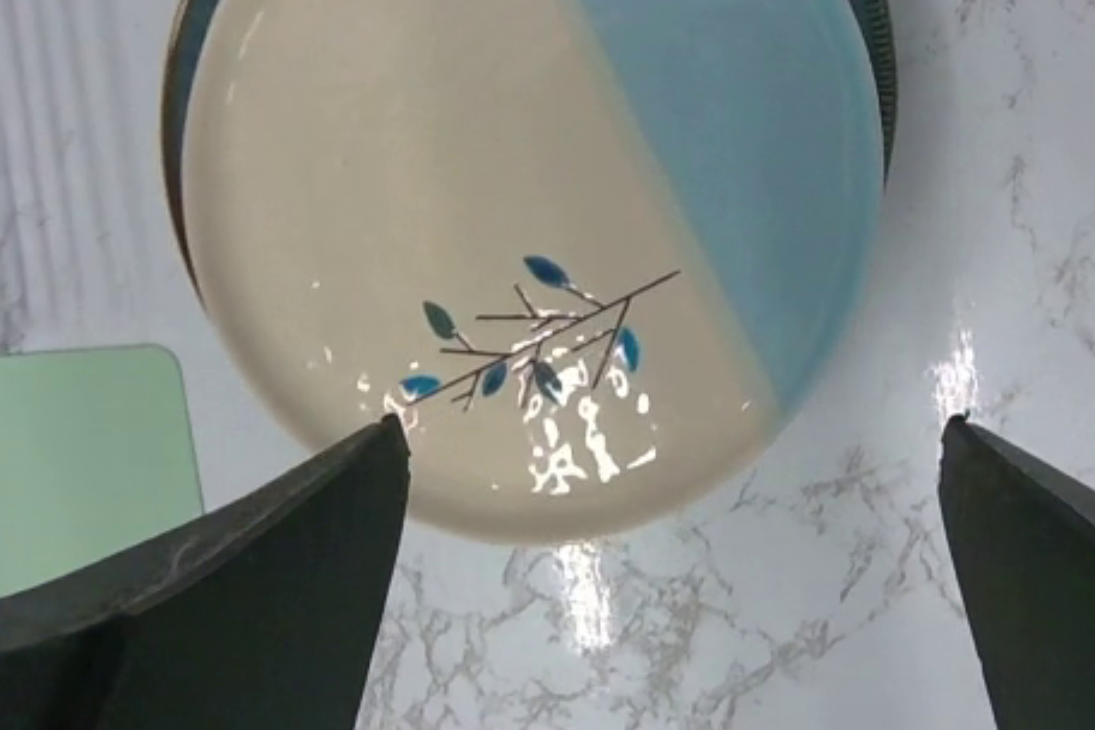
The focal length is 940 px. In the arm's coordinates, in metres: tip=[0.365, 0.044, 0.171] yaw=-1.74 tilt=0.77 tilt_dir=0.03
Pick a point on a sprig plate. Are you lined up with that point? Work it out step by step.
Sprig plate: at (529, 169)
Going straight down, the gripper lands at: (749, 345)
Gap right in the picture ≈ -0.063 m
Gap up in the picture ≈ 0.049 m
Picture right, in the arm's axes = (cos(yaw), sin(yaw)) = (cos(-1.74), sin(-1.74)) = (-0.168, -0.986)
Picture up, in the arm's axes = (-sin(yaw), cos(yaw)) = (0.986, -0.168)
Move = gap right × picture right + gap up × picture up = -0.063 × (-0.168, -0.986) + 0.049 × (0.986, -0.168) = (0.059, 0.054) m
New position = tip + move = (0.365, 0.044) + (0.059, 0.054) = (0.424, 0.098) m
Length of the move = √(0.059² + 0.054²) = 0.080 m
Lined up (within 0.02 m)? 0.080 ≥ 0.02, so no
